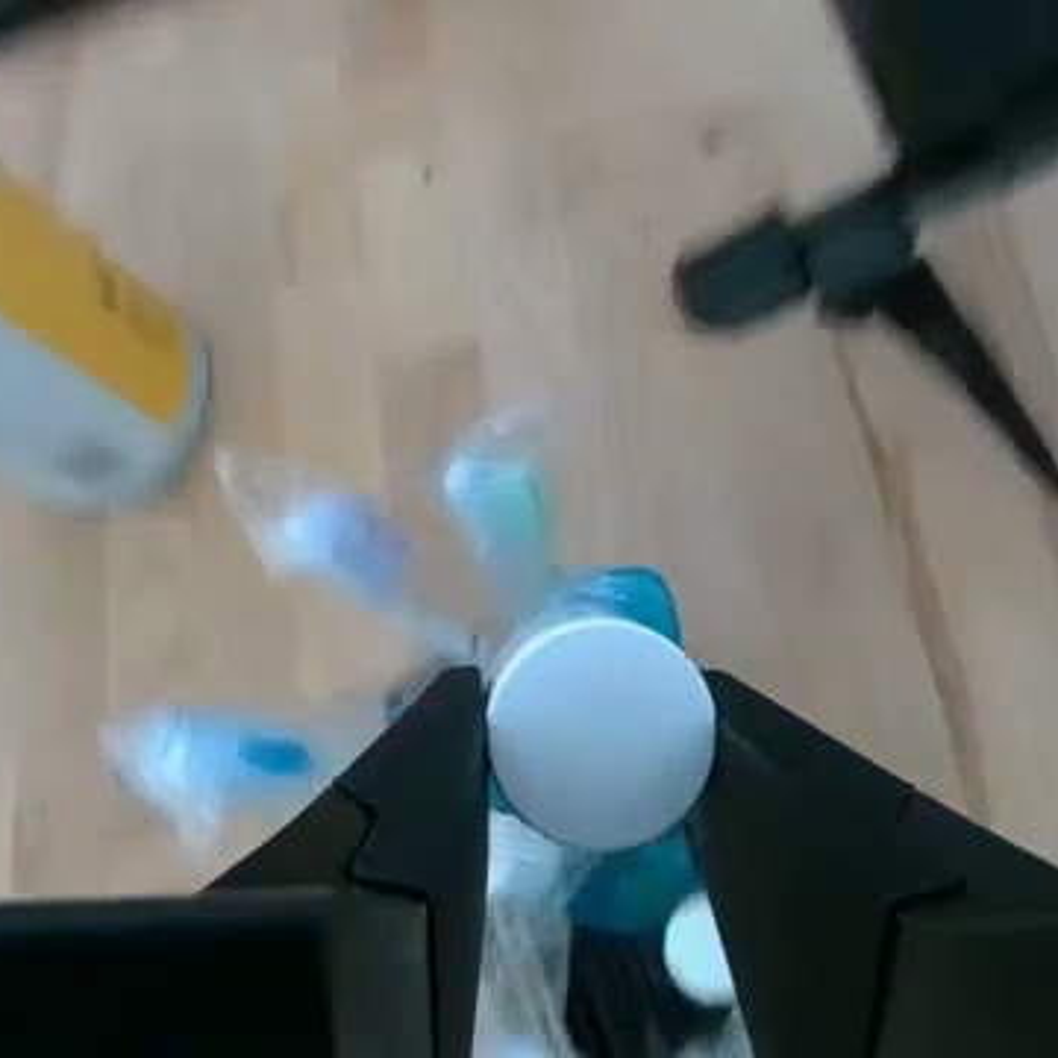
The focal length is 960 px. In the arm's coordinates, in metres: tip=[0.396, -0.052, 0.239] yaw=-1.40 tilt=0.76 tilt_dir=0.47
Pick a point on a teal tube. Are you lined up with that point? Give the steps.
Teal tube: at (592, 724)
Spot straight below the gripper: (592, 704)
Gap right in the picture ~ 0.003 m
Gap up in the picture ~ -0.006 m
Picture right, in the arm's axes = (cos(yaw), sin(yaw)) = (cos(-1.40), sin(-1.40)) = (0.170, -0.985)
Picture up, in the arm's axes = (-sin(yaw), cos(yaw)) = (0.985, 0.170)
Move = gap right * picture right + gap up * picture up = 0.003 * (0.170, -0.985) + (-0.006) * (0.985, 0.170) = (-0.005, -0.004) m
New position = tip + move = (0.396, -0.052) + (-0.005, -0.004) = (0.391, -0.056) m
Distance to move = sqrt((-0.005)**2 + (-0.004)**2) = 0.006 m
Lined up (within 0.02 m)? 0.006 < 0.02, so yes
